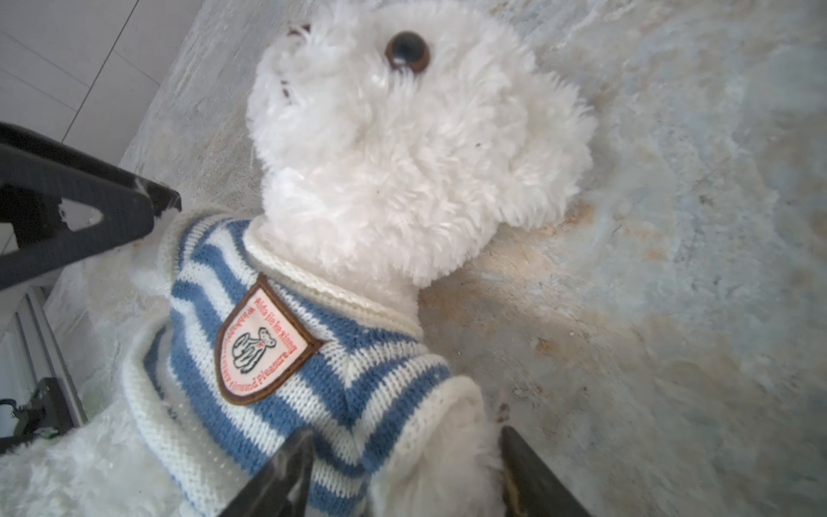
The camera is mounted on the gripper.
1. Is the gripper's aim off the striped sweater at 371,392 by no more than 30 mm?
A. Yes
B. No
A
